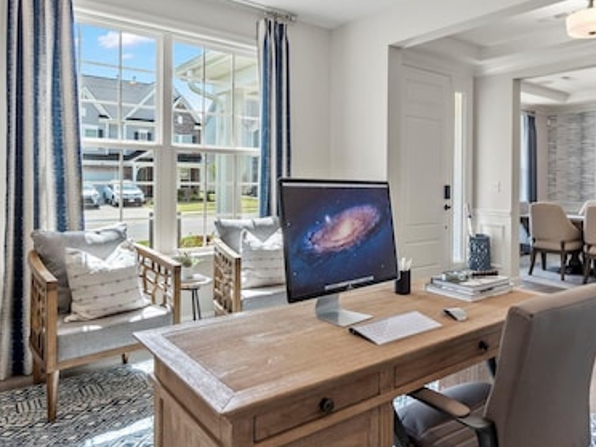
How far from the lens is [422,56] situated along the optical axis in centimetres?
446

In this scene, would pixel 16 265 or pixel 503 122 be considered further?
pixel 503 122

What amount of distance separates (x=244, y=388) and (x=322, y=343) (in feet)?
1.16

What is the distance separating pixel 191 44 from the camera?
3.89 meters

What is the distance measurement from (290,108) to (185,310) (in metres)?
1.95

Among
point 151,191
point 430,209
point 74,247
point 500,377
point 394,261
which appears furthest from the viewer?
point 430,209

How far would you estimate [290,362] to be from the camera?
4.37ft

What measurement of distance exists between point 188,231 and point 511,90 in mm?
3840

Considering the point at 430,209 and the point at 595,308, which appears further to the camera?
the point at 430,209

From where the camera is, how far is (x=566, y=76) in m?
5.85

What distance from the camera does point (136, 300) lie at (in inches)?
117

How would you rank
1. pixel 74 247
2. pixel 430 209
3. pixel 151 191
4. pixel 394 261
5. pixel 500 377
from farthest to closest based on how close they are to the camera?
1. pixel 430 209
2. pixel 151 191
3. pixel 74 247
4. pixel 394 261
5. pixel 500 377

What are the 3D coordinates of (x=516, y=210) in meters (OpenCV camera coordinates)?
(2.52, -0.15, 5.17)

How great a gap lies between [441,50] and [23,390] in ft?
14.0

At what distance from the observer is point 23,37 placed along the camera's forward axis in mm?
3061

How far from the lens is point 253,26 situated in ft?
13.5

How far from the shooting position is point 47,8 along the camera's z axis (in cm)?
312

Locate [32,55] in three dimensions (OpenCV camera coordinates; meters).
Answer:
(-1.64, -1.07, 3.10)

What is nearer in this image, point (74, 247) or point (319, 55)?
point (74, 247)

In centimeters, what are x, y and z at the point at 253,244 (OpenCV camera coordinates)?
(-31, 14, 360)

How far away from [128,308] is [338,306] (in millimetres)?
1584

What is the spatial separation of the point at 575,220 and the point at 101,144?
17.8 feet

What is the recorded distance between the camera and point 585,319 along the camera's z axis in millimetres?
1229
